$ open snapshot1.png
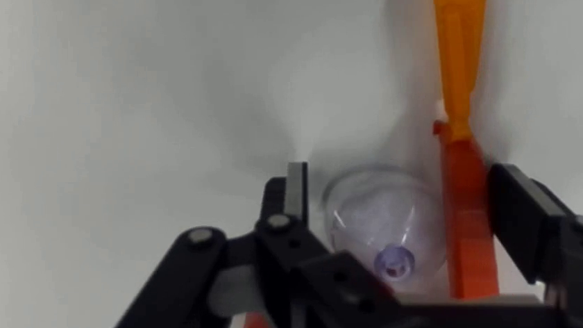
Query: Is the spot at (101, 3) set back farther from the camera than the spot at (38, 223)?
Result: no
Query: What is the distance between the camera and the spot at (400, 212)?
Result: ~0.171 metres
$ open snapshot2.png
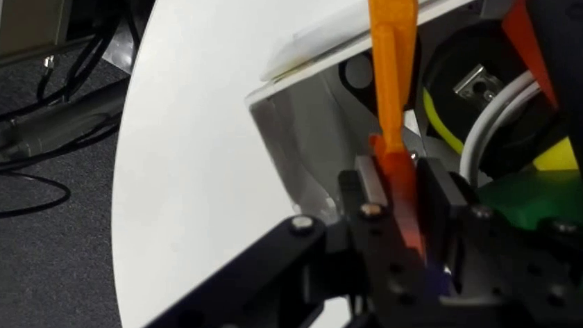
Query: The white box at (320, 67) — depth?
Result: ~0.194 metres
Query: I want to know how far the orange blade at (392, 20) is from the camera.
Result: ~0.152 metres
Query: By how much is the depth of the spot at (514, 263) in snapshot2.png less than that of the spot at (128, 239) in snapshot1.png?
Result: 0.089 metres
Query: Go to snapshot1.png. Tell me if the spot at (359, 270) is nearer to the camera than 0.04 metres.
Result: no
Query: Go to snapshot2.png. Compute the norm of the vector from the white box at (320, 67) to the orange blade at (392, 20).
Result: ~0.047 metres
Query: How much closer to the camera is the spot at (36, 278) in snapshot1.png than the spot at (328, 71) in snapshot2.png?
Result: 0.089 metres
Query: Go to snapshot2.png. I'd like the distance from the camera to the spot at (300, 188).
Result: ~0.232 metres
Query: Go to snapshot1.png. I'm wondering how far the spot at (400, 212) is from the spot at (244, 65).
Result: ~0.076 metres
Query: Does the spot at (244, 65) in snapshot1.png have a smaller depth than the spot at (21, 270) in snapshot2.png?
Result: yes
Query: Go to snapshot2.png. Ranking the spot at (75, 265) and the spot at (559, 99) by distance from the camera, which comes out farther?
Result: the spot at (75, 265)
